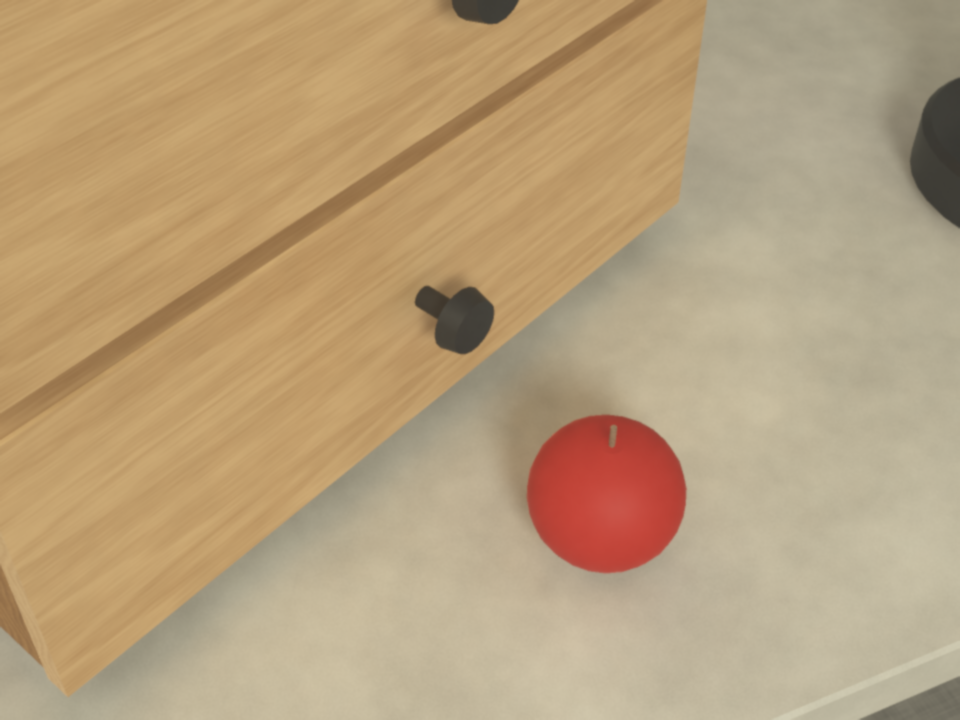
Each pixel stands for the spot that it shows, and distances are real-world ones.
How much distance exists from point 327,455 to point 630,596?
0.136m

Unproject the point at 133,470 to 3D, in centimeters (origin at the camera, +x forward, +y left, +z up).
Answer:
(45.1, 11.7, -3.7)

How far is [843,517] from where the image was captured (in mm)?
570

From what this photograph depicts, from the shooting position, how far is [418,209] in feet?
1.665

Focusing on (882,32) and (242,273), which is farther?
(882,32)

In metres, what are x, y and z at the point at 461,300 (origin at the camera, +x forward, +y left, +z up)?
(0.520, 0.007, 0.023)

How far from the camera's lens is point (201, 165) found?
390 mm

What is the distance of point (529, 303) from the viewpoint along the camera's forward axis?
615mm

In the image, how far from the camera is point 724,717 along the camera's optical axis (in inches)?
19.78

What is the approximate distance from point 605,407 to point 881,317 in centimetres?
15.3

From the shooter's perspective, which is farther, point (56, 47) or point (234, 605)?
point (234, 605)

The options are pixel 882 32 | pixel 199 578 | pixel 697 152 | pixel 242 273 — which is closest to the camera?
pixel 242 273

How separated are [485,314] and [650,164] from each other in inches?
6.25

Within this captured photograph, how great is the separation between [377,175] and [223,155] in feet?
0.334

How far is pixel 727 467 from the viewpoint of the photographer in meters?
0.589

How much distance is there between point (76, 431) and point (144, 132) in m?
0.106

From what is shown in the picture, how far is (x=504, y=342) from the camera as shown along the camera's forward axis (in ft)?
2.017

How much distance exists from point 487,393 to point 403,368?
7.4 centimetres

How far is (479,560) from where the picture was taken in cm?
55.3

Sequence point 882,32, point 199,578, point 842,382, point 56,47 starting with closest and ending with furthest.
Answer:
point 56,47
point 199,578
point 842,382
point 882,32

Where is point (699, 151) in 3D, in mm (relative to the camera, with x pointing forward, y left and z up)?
(753, -124, 118)

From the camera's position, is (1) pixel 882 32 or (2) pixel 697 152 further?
(1) pixel 882 32

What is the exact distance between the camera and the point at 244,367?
47.1 centimetres
